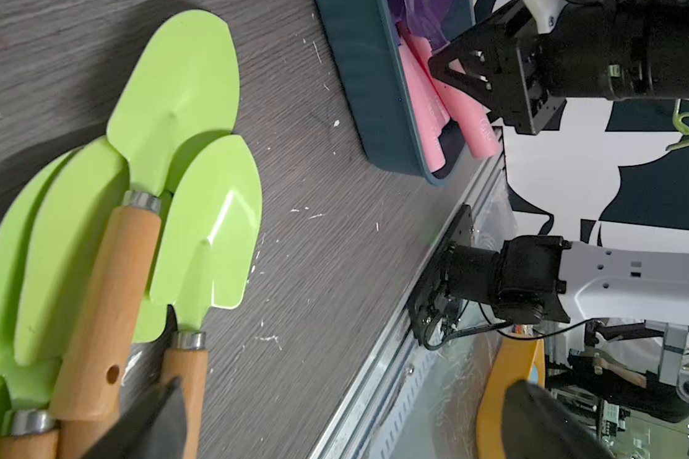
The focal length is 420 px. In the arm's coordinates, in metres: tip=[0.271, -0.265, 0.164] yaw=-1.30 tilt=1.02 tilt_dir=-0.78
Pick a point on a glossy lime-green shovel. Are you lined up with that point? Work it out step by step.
Glossy lime-green shovel: at (212, 227)
Spot straight below the gripper: (90, 307)
Offset right in the picture ≈ 0.075 m
Offset up in the picture ≈ 0.020 m
Picture right, in the arm's axes = (cos(yaw), sin(yaw)) = (cos(-1.30), sin(-1.30)) = (0.267, -0.964)
Picture up, in the arm's axes = (-sin(yaw), cos(yaw)) = (0.964, 0.267)
Move = offset right × picture right + offset up × picture up = 0.075 × (0.267, -0.964) + 0.020 × (0.964, 0.267) = (0.039, -0.067) m
Goal = tip + move = (0.271, -0.265) + (0.039, -0.067) = (0.310, -0.332) m
Distance to move = √(0.039² + (-0.067)²) = 0.078 m
Lined up (within 0.02 m)? 0.078 ≥ 0.02, so no
